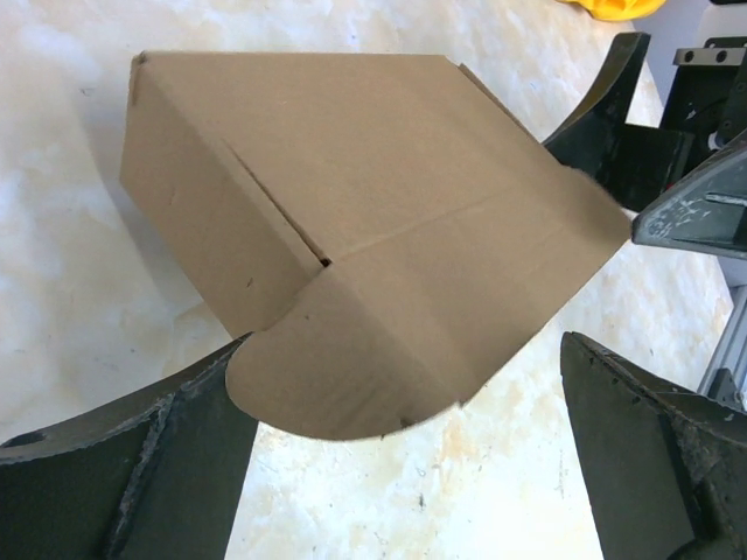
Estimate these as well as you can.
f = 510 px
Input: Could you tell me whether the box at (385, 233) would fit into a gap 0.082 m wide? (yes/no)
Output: No.
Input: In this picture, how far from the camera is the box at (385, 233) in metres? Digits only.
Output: 0.147
